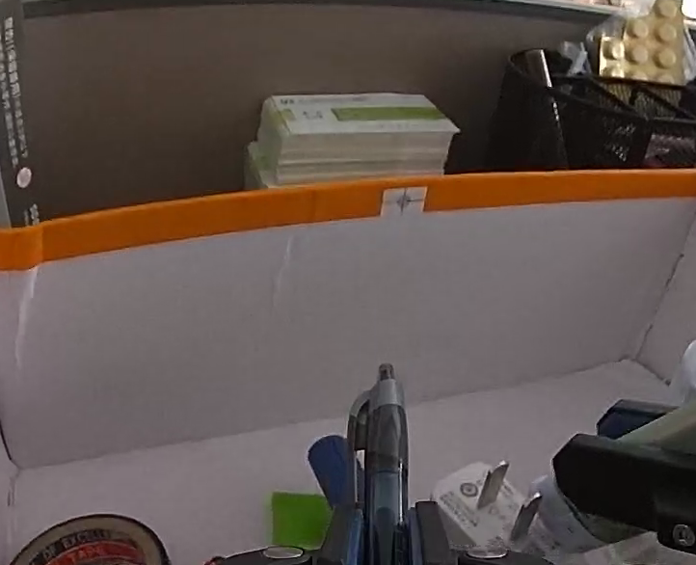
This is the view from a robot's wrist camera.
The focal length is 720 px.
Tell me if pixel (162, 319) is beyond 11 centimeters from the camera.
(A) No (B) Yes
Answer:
B
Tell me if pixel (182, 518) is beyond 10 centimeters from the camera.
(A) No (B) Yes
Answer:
B
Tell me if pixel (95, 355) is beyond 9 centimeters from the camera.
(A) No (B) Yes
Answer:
B
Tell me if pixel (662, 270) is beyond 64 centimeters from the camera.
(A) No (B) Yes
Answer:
A
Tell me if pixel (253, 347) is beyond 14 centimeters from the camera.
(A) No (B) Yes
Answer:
B
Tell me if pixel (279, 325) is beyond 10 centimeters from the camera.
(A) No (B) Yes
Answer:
B
